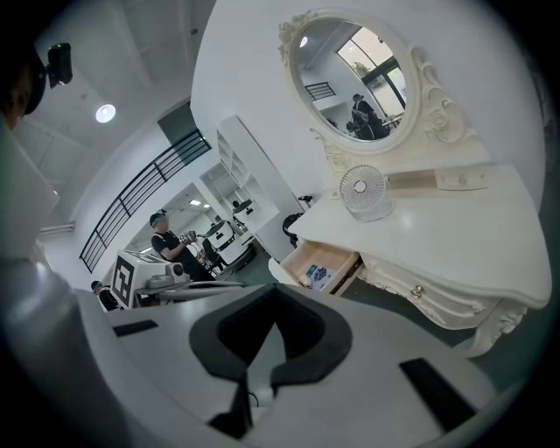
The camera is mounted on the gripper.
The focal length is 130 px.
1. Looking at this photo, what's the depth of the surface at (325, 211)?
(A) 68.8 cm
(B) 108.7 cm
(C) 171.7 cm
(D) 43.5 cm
(A)
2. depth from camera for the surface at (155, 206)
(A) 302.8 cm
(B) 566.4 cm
(A)
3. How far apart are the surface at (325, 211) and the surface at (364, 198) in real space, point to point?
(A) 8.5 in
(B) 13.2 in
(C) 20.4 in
(B)
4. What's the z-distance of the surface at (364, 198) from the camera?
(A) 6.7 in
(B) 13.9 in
(B)
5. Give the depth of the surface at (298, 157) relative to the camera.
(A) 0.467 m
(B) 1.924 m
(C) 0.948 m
(C)
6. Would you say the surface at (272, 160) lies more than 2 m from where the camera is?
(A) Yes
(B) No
(B)
